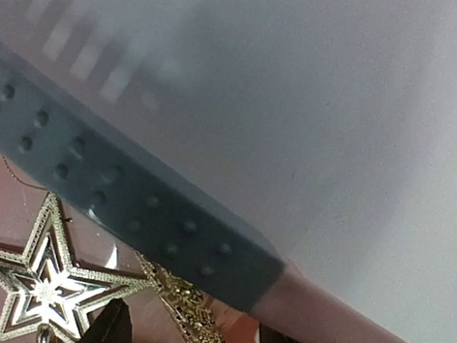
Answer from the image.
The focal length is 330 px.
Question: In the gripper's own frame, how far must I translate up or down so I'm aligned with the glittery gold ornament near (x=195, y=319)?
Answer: 3.7 cm down

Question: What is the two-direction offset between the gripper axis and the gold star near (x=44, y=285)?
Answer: 6.6 cm left, 2.3 cm down

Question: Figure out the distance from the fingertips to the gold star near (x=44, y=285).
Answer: 7.5 cm

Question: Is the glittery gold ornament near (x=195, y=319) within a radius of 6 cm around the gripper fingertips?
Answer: Yes

